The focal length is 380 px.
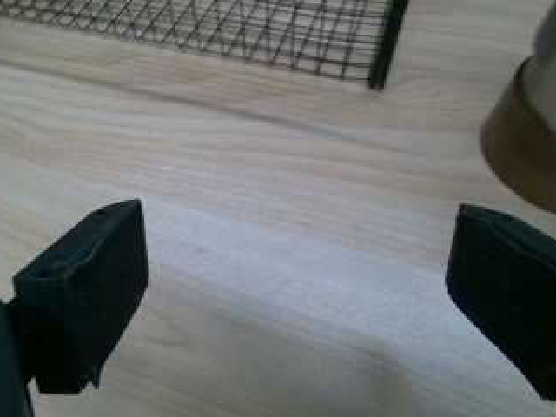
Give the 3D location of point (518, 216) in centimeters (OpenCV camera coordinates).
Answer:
(9.4, 0.3, 15.1)

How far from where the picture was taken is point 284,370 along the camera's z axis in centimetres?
11.8

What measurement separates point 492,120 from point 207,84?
13.4 centimetres

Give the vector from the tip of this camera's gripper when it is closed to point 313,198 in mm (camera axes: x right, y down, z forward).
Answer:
(9, -10, 42)

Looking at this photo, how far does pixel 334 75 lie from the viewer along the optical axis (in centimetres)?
19.6

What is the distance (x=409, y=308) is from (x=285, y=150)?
0.272 feet

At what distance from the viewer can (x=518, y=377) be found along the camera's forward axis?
11.8 centimetres

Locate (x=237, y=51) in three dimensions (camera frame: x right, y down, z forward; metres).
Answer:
(-0.023, -0.088, 0.210)

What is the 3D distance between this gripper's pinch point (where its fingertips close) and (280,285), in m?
0.030

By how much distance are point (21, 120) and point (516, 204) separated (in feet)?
0.746

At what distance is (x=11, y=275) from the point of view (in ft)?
0.445

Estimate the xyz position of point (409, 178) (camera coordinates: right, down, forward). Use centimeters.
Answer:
(5.5, -1.3, 16.1)

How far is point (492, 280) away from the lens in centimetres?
8.0

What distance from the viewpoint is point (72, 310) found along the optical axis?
0.201 ft

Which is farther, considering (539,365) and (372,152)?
(372,152)

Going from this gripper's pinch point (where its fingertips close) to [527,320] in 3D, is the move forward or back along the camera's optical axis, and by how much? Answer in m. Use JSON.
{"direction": "back", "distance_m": 0.041}

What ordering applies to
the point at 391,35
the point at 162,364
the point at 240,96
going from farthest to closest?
1. the point at 391,35
2. the point at 240,96
3. the point at 162,364

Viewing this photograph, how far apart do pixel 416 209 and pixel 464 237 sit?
0.066 meters

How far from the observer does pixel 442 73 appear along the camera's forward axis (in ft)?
0.655

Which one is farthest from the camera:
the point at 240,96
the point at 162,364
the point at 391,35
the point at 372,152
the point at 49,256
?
the point at 391,35

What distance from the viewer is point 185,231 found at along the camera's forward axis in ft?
0.480

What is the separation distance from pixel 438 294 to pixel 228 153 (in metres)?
0.102

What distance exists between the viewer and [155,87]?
0.194 m

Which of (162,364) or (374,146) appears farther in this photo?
(374,146)

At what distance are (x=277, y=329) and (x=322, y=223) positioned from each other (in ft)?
0.147

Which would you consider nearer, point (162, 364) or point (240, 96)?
point (162, 364)

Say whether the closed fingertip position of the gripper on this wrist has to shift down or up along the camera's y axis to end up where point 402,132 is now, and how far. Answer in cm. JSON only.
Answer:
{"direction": "up", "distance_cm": 4.1}
